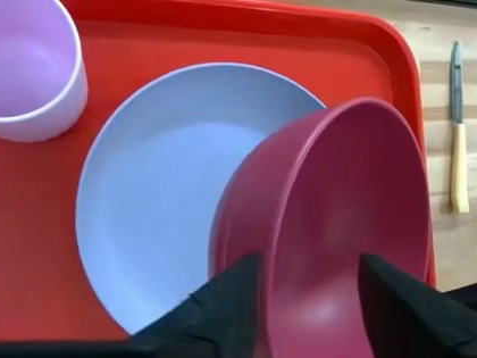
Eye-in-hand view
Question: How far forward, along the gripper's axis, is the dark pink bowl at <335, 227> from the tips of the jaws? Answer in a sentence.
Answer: The remaining forward travel before the fingers are even with the dark pink bowl at <335, 227> is 94 mm.

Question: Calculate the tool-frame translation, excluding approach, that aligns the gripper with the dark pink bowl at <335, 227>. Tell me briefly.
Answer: You'd move 20 mm right and 26 mm down.

